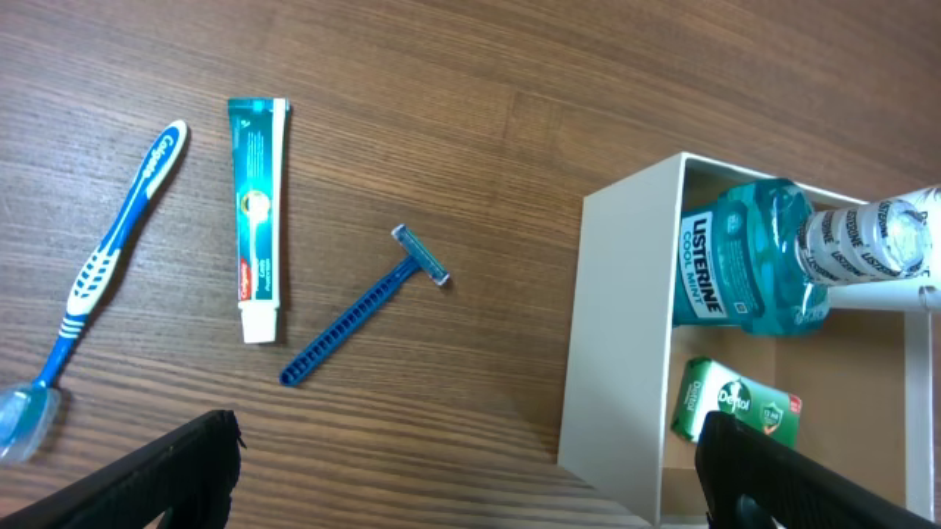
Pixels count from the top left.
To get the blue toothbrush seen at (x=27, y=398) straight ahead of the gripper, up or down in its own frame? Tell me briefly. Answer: Move down.
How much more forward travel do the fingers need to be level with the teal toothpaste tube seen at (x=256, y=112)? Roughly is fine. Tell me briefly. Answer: 22 cm forward.
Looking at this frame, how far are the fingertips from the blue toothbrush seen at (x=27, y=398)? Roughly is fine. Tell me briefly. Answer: Approximately 25 cm.
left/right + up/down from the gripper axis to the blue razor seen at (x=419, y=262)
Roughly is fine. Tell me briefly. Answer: Go 3 cm to the left and 5 cm down.
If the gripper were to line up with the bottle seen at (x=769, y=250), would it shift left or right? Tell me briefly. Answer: Right, judging by the image.
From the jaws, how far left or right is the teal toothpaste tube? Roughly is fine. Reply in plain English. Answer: Roughly 13 cm to the left for the teal toothpaste tube.
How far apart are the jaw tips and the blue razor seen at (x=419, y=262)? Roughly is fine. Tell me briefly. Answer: roughly 20 cm
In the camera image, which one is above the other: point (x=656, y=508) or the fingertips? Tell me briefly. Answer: The fingertips appear above point (x=656, y=508) in the camera image.
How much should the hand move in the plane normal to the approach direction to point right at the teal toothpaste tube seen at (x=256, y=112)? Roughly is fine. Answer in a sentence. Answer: The gripper should go 13 cm to the left and 3 cm up.
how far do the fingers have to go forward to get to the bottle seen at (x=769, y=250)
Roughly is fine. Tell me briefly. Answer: Estimated 13 cm.
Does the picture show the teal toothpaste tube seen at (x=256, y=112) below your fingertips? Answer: No.
